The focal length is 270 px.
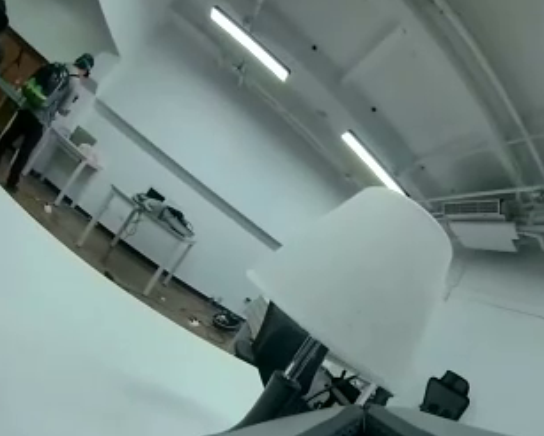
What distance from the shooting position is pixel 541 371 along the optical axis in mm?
1479

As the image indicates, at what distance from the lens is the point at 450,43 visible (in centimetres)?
201.5

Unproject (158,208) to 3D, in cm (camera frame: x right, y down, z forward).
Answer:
(-126.7, -13.0, 310.3)

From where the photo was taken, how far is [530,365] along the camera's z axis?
161.0 cm

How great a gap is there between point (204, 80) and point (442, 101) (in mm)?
3505

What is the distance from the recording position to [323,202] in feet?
15.190

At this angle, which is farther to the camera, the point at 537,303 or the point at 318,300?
the point at 537,303

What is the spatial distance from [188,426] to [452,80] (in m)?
3.193

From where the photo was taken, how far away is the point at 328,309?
0.204 metres

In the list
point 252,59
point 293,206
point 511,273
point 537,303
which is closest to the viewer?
point 537,303

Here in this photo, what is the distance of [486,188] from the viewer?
279.8cm

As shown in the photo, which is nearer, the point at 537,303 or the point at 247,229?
the point at 537,303

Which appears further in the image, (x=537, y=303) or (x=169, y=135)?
(x=169, y=135)

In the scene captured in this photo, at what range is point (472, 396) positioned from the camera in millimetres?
1934

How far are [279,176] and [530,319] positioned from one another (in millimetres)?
4178

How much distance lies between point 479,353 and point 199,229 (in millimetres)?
4357

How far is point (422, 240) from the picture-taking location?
23.7 centimetres

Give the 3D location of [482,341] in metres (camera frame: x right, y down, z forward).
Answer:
(2.432, 1.416, 2.255)

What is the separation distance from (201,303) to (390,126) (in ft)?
12.210

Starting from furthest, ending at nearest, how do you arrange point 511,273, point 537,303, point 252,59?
1. point 252,59
2. point 511,273
3. point 537,303

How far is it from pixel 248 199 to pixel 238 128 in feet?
3.743

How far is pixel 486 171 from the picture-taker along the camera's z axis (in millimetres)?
2629

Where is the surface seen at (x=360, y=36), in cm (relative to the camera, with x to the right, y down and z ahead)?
(84.0, -207.6, 270.4)
